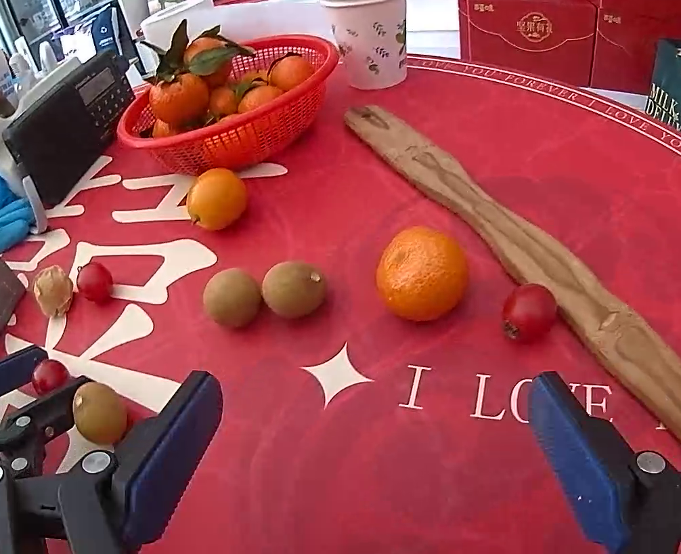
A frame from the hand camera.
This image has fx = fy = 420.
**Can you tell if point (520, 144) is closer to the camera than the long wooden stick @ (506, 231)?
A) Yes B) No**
B)

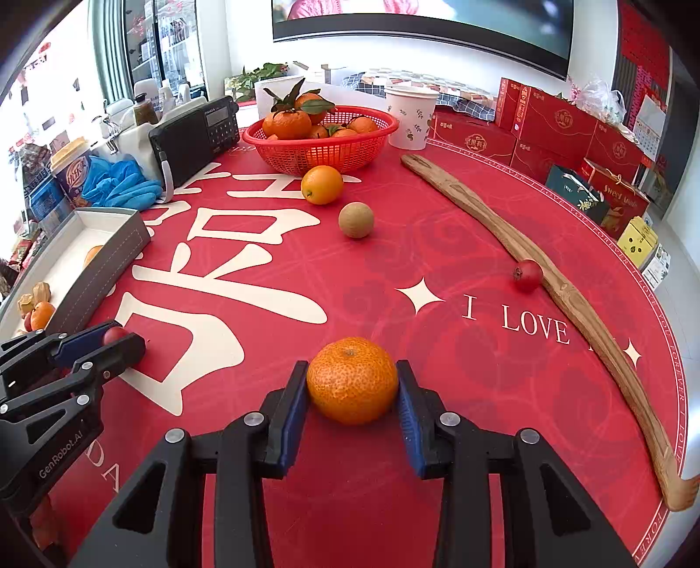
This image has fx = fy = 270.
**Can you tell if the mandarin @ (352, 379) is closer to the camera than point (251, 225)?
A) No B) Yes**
B)

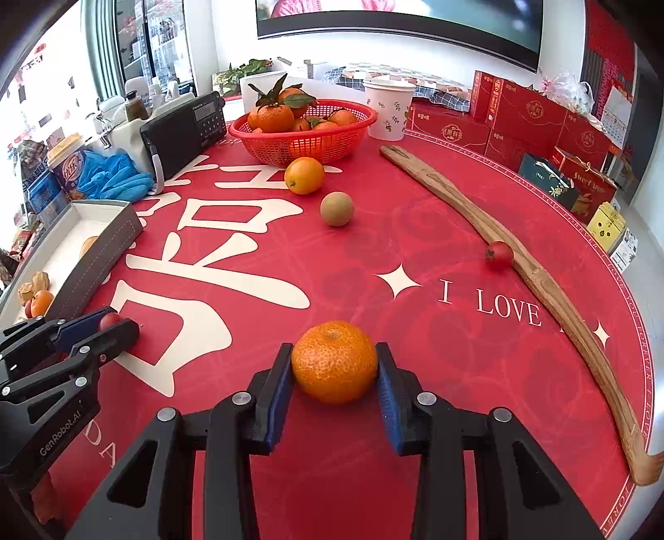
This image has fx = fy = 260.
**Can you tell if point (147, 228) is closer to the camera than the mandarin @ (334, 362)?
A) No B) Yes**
A)

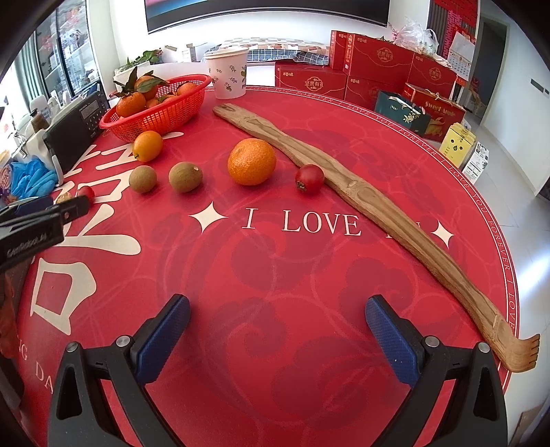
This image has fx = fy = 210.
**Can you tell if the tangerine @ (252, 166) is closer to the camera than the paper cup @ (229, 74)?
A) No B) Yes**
B)

